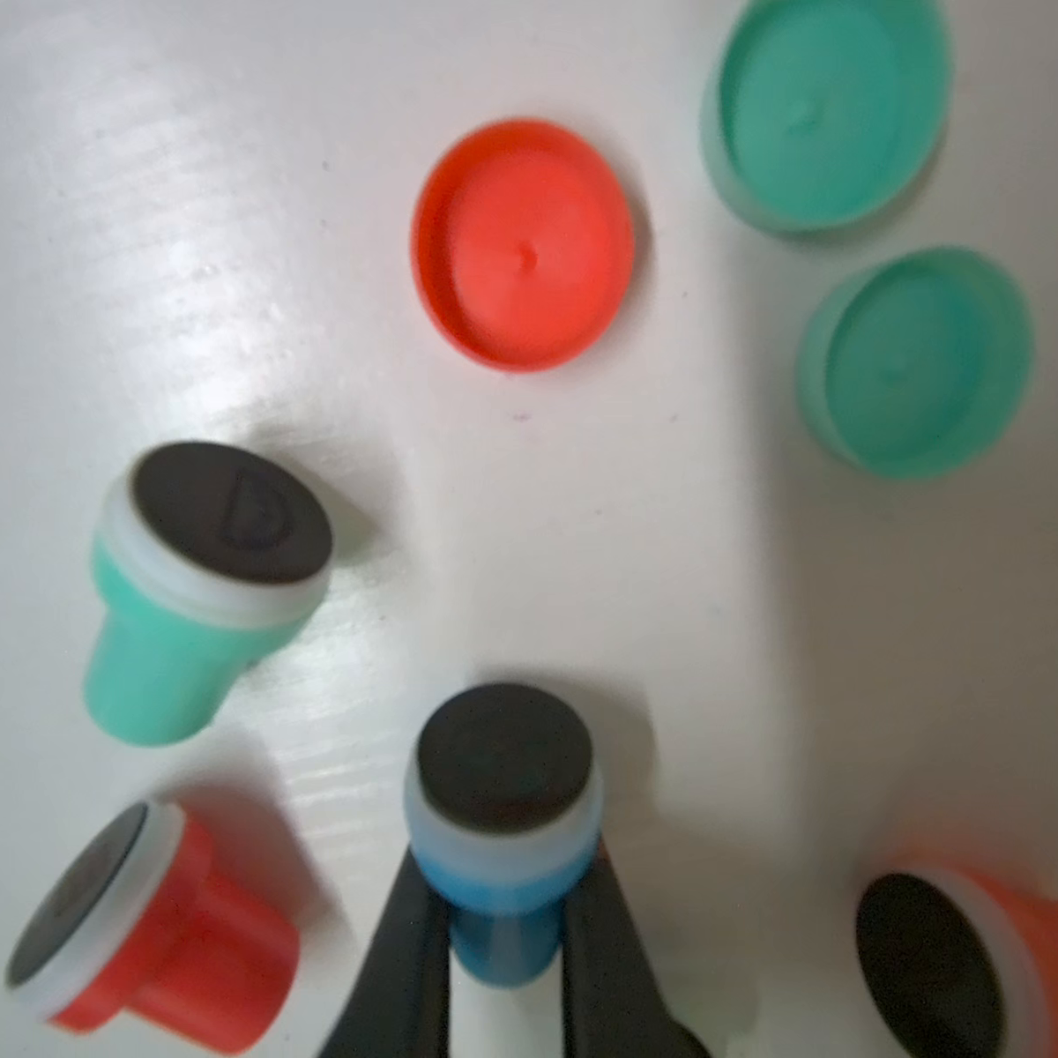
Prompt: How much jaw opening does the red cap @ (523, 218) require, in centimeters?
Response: 2.7 centimeters

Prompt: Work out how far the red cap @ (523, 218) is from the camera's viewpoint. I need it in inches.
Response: 2.9 inches

